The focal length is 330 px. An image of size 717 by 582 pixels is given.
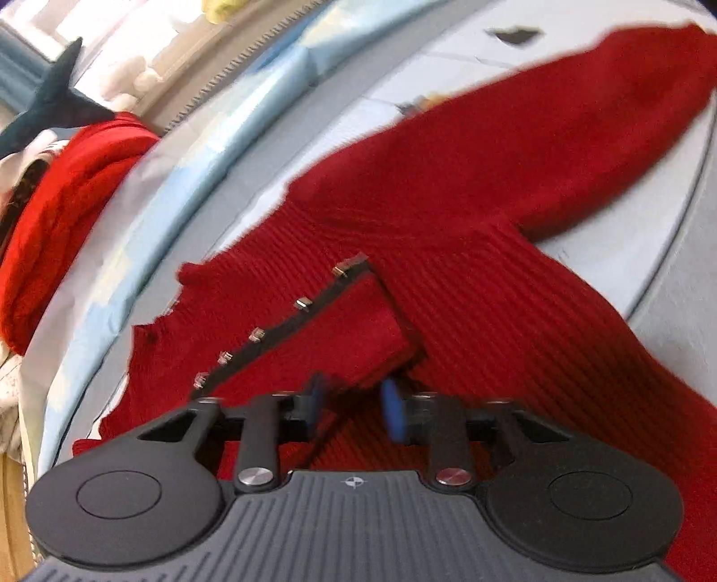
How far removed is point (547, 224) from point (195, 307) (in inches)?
11.22

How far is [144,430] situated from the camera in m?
0.070

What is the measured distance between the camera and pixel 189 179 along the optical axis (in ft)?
1.383

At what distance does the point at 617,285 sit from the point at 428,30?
398 millimetres

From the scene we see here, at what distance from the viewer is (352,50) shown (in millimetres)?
376

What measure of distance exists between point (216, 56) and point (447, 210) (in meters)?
1.009

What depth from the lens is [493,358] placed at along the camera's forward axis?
0.120 meters

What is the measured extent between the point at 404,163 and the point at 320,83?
0.927ft

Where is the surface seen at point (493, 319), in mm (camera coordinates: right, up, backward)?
(56, -8, -128)

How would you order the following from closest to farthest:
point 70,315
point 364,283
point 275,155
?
point 364,283
point 275,155
point 70,315

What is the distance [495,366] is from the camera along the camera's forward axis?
0.387ft

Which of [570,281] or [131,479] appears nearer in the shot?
[131,479]

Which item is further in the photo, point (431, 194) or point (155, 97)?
point (155, 97)

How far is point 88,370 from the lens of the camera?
424 millimetres

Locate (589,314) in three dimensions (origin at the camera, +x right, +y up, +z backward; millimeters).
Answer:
(90, -5, -107)

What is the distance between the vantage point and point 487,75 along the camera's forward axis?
23.5 cm

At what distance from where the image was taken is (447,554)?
38 mm

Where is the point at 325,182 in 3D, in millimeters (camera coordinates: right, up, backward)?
(-22, 86, -234)

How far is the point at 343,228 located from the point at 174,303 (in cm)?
24.4

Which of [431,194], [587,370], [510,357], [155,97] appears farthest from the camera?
[155,97]

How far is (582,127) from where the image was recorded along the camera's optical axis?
15.4 cm

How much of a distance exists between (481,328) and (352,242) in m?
0.106
